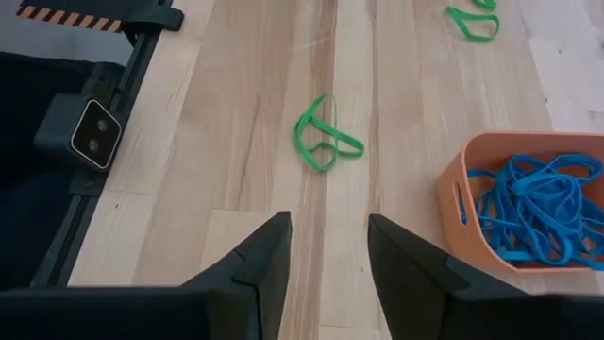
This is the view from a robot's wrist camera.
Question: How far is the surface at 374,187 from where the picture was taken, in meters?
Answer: 0.271

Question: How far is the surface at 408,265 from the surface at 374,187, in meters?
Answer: 0.201

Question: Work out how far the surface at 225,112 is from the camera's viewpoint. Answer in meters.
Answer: 0.287

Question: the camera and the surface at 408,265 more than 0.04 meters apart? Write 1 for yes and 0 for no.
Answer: 1

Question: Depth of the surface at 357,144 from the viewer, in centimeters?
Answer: 28.3

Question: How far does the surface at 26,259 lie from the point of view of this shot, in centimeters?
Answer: 22.5

